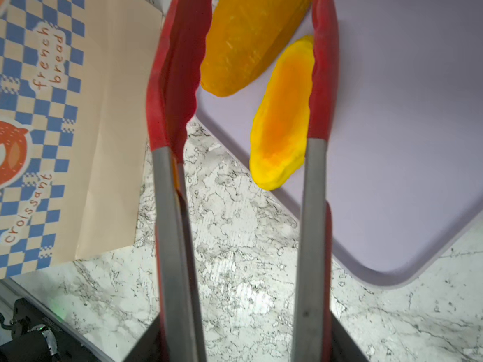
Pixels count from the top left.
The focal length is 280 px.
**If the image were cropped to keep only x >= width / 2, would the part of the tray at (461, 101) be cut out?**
No.

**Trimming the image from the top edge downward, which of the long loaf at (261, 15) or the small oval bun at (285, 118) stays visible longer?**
The small oval bun.

